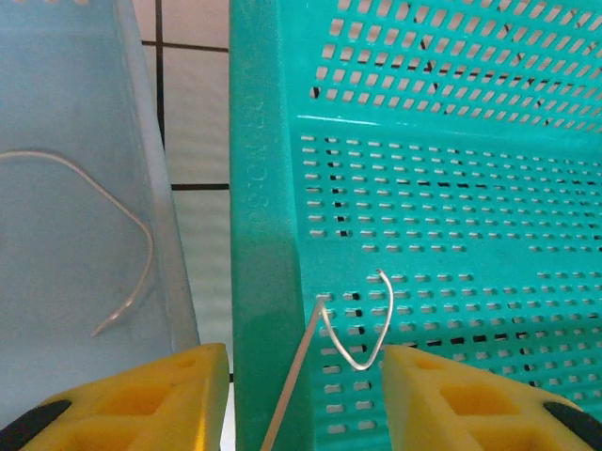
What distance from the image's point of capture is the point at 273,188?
9.8 cm

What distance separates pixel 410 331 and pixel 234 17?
6.75 inches

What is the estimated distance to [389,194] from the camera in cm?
23.3

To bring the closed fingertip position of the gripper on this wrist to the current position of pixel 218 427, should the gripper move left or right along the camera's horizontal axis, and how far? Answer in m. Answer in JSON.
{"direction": "left", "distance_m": 0.020}

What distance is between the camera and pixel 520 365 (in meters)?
0.21

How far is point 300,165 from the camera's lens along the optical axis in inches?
8.74

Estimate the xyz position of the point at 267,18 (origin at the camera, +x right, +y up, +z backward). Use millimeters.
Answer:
(-10, 68, -119)

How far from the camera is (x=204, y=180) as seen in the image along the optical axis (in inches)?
8.09

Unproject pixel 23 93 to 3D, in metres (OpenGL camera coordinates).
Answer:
(-0.144, 0.070, -0.192)

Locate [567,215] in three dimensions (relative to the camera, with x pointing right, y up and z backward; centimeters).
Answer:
(19.4, 0.9, -26.6)

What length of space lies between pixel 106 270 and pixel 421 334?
16.5cm

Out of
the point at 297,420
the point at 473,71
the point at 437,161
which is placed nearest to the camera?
the point at 297,420

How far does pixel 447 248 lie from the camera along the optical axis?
9.03 inches

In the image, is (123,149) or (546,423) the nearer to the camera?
(546,423)

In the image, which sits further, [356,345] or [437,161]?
[437,161]

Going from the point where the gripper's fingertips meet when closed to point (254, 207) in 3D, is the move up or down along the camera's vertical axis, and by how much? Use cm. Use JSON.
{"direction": "up", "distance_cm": 3.9}

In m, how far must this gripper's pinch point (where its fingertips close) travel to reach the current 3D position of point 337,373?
0.10

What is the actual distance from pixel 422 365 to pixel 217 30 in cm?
24.6

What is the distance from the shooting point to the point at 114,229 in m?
0.18

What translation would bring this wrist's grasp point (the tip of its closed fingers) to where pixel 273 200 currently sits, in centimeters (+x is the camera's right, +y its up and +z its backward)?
(-0.8, 4.1, -0.3)

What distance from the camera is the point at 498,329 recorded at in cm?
21.8

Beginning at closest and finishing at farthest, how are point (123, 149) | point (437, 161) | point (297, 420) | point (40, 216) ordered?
point (297, 420) → point (40, 216) → point (123, 149) → point (437, 161)

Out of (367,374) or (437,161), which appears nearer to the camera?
(367,374)

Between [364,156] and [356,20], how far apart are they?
7.9 centimetres

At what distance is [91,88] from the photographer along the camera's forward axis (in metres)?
0.20

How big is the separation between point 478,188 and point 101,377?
0.25 m
